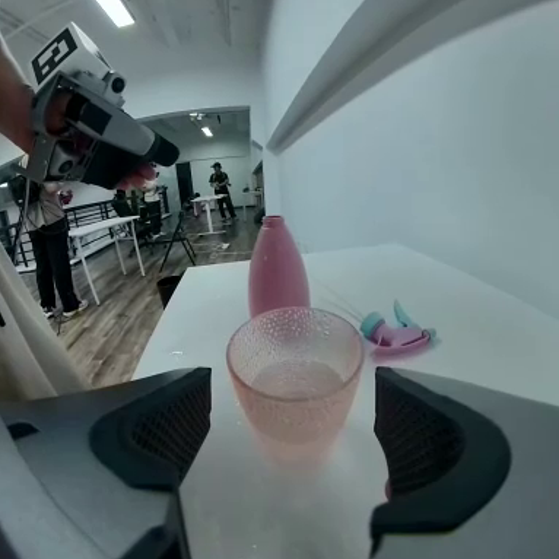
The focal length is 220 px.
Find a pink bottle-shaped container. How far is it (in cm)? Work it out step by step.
Location: (276, 264)
Edge pixels: (249, 268), (303, 261)
Size in the image = sqrt((303 - 249)^2 + (268 - 261)^2) = 54 px
True size: about 6.5 cm
Distance = focal length * true size / size in the image = 220 * 6.5 / 54 = 26.5 cm
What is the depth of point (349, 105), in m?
0.902
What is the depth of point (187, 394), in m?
0.070
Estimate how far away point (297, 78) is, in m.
1.091
